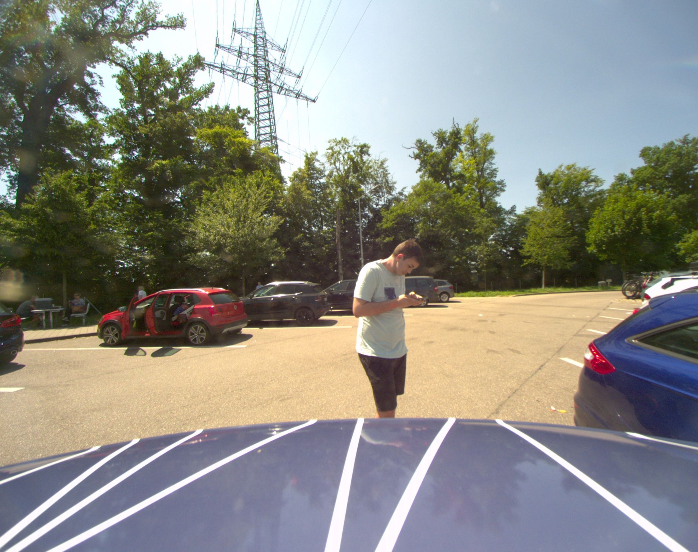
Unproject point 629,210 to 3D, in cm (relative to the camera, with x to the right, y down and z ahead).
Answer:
(2530, -583, 2314)

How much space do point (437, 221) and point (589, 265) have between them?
960 inches

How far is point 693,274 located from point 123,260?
96.2 ft

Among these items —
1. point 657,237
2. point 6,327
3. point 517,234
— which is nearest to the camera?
point 6,327

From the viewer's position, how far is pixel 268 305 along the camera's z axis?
973cm

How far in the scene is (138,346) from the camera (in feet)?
26.0

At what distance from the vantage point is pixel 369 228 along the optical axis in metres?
29.8

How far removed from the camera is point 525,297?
19.7 m

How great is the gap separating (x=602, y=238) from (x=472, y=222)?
456 inches

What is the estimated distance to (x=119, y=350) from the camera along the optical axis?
754cm

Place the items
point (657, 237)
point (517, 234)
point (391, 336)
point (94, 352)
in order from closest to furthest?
1. point (391, 336)
2. point (94, 352)
3. point (657, 237)
4. point (517, 234)

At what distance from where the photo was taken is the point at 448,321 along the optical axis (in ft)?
33.2

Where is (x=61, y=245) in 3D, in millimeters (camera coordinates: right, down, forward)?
(-11946, -1227, 11890)

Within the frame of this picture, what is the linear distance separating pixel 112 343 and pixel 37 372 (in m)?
1.52

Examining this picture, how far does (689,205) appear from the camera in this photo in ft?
147

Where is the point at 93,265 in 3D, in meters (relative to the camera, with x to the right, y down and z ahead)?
(-12.34, -0.49, 13.74)

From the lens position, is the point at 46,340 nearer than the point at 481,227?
Yes

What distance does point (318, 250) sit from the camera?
2290cm

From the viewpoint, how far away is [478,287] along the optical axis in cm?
3246

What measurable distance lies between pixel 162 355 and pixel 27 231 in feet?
35.7

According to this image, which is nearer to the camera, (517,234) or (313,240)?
(313,240)

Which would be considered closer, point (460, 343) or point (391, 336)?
point (391, 336)

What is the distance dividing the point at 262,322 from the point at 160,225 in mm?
17140
